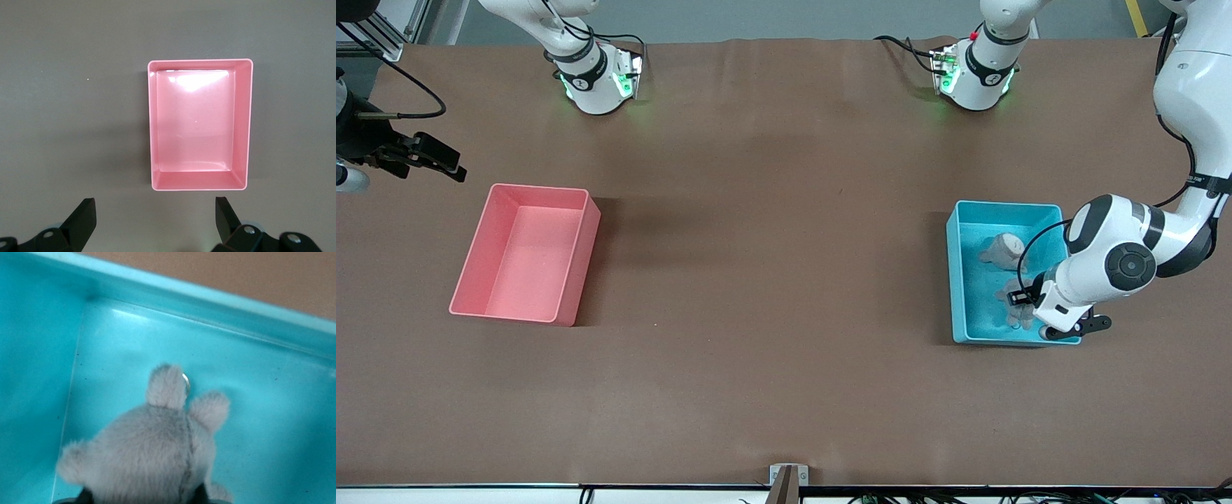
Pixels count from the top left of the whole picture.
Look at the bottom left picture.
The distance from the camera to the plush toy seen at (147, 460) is 124mm.
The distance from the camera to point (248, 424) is 199mm.
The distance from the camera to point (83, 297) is 179mm.
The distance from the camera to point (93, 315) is 191mm.
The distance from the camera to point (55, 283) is 143mm.
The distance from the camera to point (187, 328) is 188mm.
